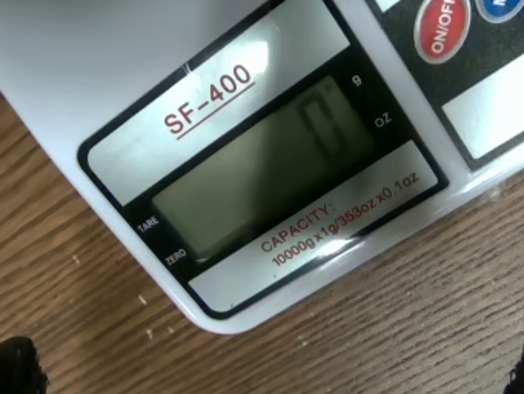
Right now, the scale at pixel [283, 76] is 6.0 cm from the gripper tips.
